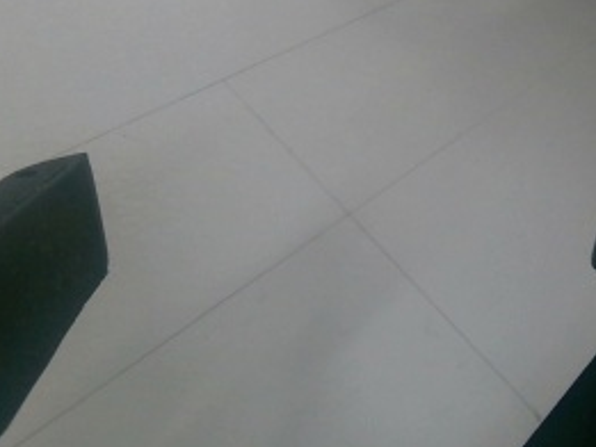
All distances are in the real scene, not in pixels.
Operator: Distance, the spot at (81,247) to the spot at (435,176)? Tell me briefly.
Robot: I'd say 17.9 cm.
Operator: quick check: the spot at (435,176) or the spot at (245,324) closer to cam? Tell me briefly.
Robot: That's the spot at (245,324).
Operator: Answer this for the image: the spot at (124,156) closer to the camera than the spot at (81,247)? Answer yes or no.
Robot: no
Operator: What's the depth to the spot at (298,377)? Tell me briefly.
Robot: Somewhere near 17.5 cm.
